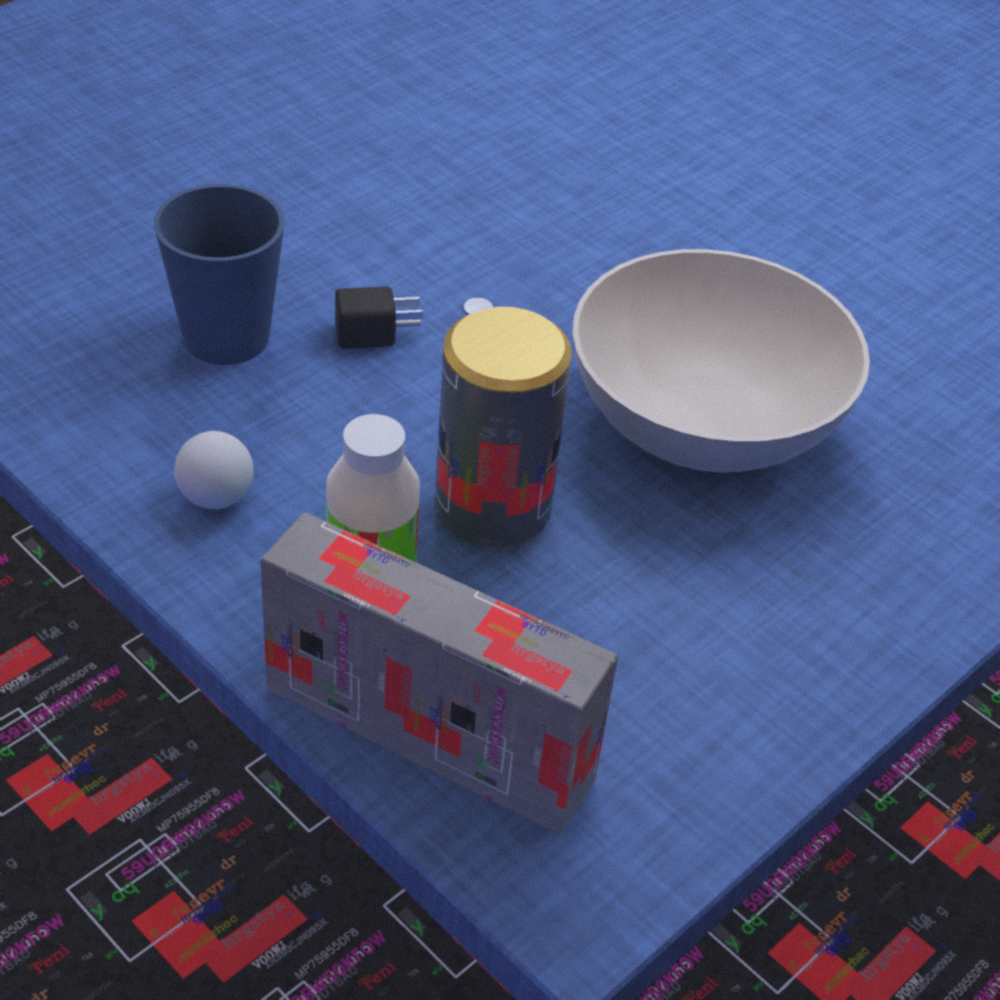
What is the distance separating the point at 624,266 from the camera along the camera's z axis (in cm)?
101.3

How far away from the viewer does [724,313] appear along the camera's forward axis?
104.4 cm

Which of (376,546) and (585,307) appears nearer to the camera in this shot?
(376,546)

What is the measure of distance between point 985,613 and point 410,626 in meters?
0.345

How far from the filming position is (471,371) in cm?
84.5

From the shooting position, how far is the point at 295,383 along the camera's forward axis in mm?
1012

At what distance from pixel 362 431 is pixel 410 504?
4.5 centimetres

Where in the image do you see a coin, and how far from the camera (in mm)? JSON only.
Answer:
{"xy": [476, 305], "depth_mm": 1073}

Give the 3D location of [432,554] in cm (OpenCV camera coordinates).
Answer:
(-3.7, 3.0, 92.1)

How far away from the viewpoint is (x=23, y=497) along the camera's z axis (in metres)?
0.942

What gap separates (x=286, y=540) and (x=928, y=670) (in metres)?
0.347

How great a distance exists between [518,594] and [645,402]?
0.570ft

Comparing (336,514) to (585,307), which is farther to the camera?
(585,307)

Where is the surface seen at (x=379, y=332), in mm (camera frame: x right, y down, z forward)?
(-74, -102, 1029)

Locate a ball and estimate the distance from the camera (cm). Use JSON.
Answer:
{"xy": [213, 470], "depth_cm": 90.4}

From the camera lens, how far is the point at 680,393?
102.3 cm

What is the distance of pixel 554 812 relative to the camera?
78.8 centimetres

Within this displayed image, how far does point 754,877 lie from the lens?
803 mm

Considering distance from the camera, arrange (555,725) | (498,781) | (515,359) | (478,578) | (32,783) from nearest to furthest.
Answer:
(555,725), (498,781), (515,359), (478,578), (32,783)
